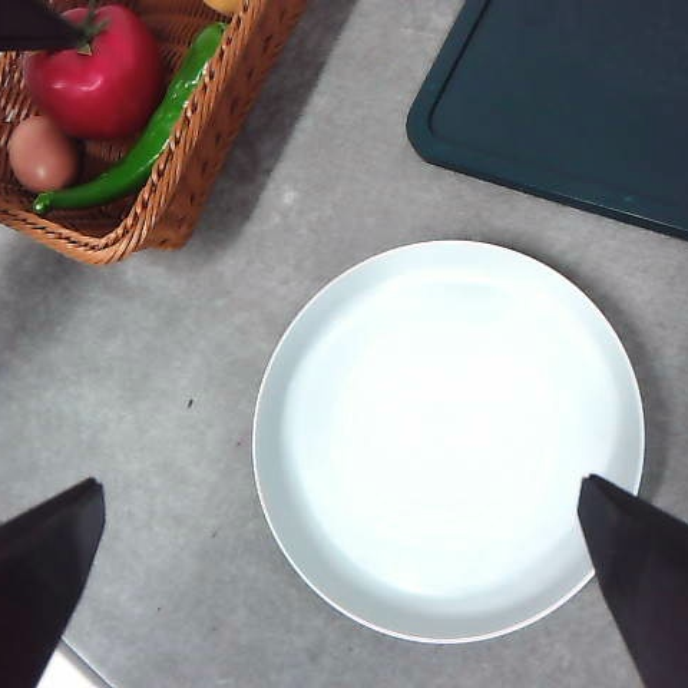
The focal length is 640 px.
Operator: Which side of the basket near (179, 185) do I nudge, right or left, so it ends up farther from the middle of the image?
Robot: right
Operator: Does moving the basket near (179, 185) to the image centre require decreasing its x-coordinate?
Robot: no
Operator: Is a right pan the correct fix for the tray near (618, 115) being off-centre?
Robot: yes
